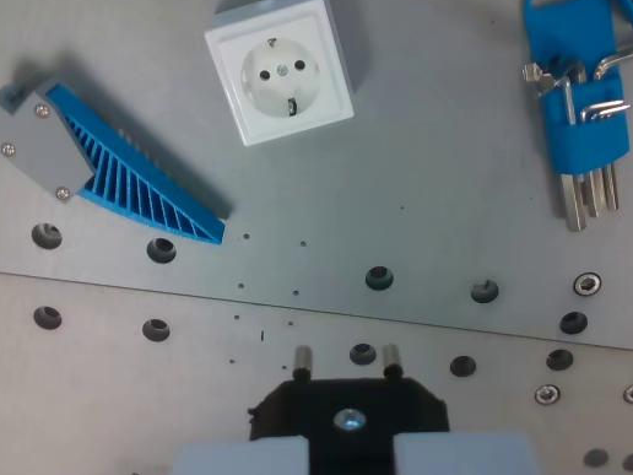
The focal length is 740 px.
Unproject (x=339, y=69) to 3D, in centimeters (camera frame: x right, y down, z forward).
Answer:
(1.1, -8.4, 37.3)

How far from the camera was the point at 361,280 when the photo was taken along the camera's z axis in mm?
477

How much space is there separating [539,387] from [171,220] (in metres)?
0.280

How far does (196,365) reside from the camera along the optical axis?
1.665ft

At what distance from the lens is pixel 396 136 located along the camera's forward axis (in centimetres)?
43.4

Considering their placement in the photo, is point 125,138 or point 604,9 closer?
point 604,9

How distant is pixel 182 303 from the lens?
485 millimetres

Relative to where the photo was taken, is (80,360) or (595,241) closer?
(595,241)

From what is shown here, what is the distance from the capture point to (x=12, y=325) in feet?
1.624

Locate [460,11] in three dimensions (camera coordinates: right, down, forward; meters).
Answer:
(0.078, -0.122, 0.404)

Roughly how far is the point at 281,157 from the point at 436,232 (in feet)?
0.354

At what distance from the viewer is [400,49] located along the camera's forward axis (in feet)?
1.351

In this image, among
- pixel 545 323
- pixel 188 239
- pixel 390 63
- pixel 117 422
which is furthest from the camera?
pixel 117 422

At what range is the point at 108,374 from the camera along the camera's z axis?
1.679ft

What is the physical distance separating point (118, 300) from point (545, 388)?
0.977 feet

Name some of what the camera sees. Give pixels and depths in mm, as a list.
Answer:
- white socket (281,66): 380 mm

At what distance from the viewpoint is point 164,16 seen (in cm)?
40.1

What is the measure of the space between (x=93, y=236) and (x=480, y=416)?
0.961 feet
